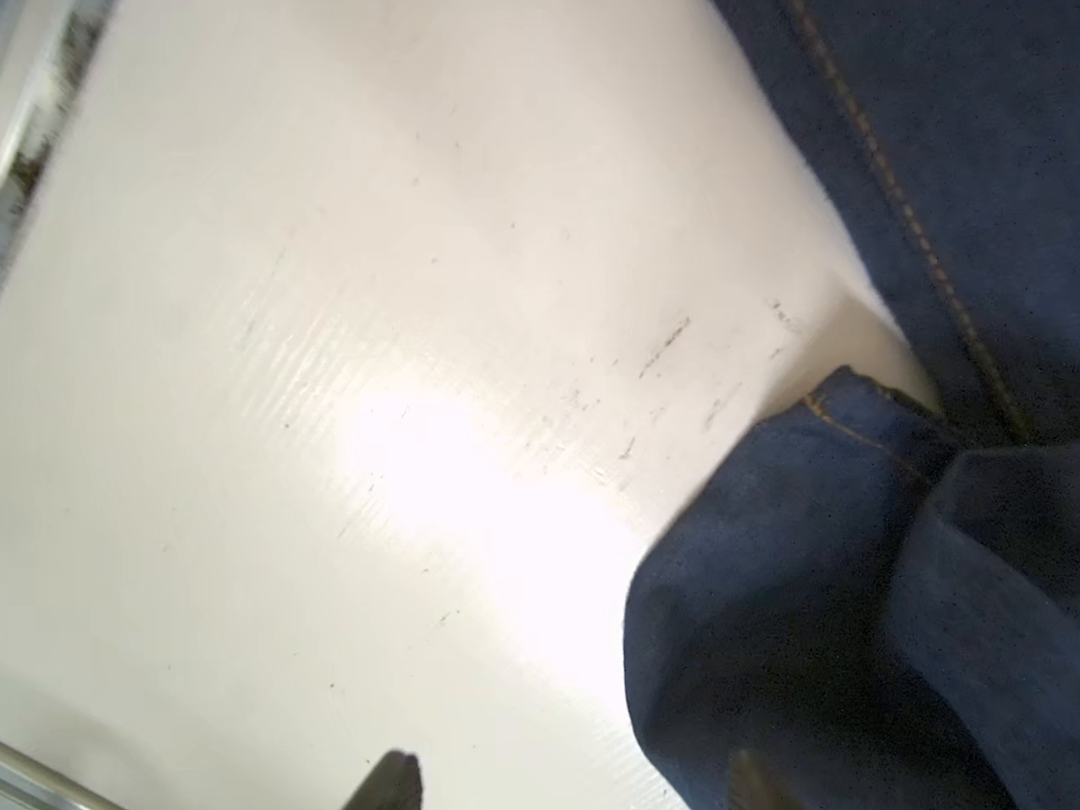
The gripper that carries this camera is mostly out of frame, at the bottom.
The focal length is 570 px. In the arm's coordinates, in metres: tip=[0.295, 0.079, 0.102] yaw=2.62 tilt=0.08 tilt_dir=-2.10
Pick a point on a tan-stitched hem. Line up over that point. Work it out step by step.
Tan-stitched hem: pixel (1004, 394)
Spot straight below the gripper: (570, 516)
Offset right in the image ≈ 0.121 m
Offset up in the image ≈ 0.040 m
Image right, in the arm's axes = (cos(yaw), sin(yaw)) = (cos(2.62), sin(2.62)) = (-0.867, 0.498)
Image up, in the arm's axes = (-sin(yaw), cos(yaw)) = (-0.498, -0.867)
Move = offset right × image right + offset up × image up = 0.121 × (-0.867, 0.498) + 0.040 × (-0.498, -0.867) = (-0.125, 0.026) m
Goal = tip + move = (0.295, 0.079) + (-0.125, 0.026) = (0.170, 0.105) m
Length of the move = √((-0.125)² + 0.026²) = 0.128 m
Already lined up (within 0.02 m)? 0.128 ≥ 0.02, so no
